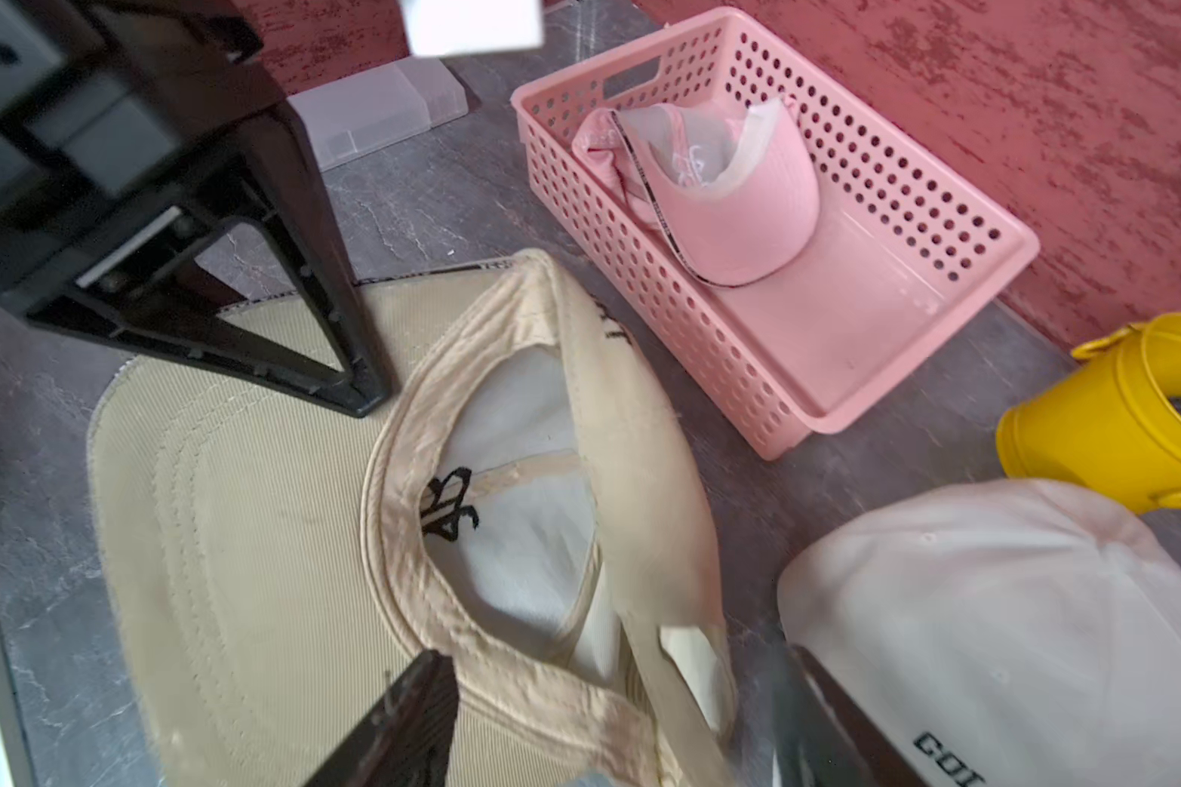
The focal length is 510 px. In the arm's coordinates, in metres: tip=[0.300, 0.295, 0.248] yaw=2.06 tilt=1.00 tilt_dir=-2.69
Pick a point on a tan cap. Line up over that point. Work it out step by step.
Tan cap: pixel (275, 579)
Where the gripper would land: (584, 697)
Offset right in the image: about -0.107 m
Offset up in the image: about 0.030 m
Image right, in the arm's axes = (cos(yaw), sin(yaw)) = (cos(2.06), sin(2.06)) = (-0.470, 0.883)
Image up, in the arm's axes = (-sin(yaw), cos(yaw)) = (-0.883, -0.470)
Move = offset right * image right + offset up * image up = -0.107 * (-0.470, 0.883) + 0.030 * (-0.883, -0.470) = (0.024, -0.109) m
New position = tip + move = (0.300, 0.295) + (0.024, -0.109) = (0.324, 0.186) m
Distance to move = sqrt(0.024^2 + (-0.109)^2) = 0.112 m
Lined up already (within 0.02 m)? 0.112 >= 0.02, so no
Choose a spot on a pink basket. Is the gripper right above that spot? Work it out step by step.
Pink basket: pixel (798, 347)
Where the gripper would land: (584, 697)
Offset right in the image: about 0.170 m
Offset up in the image: about 0.236 m
Image right, in the arm's axes = (cos(yaw), sin(yaw)) = (cos(2.06), sin(2.06)) = (-0.470, 0.883)
Image up, in the arm's axes = (-sin(yaw), cos(yaw)) = (-0.883, -0.470)
Move = offset right * image right + offset up * image up = 0.170 * (-0.470, 0.883) + 0.236 * (-0.883, -0.470) = (-0.288, 0.039) m
New position = tip + move = (0.300, 0.295) + (-0.288, 0.039) = (0.012, 0.334) m
Distance to move = sqrt((-0.288)^2 + 0.039^2) = 0.291 m
Lined up (within 0.02 m)? 0.291 >= 0.02, so no
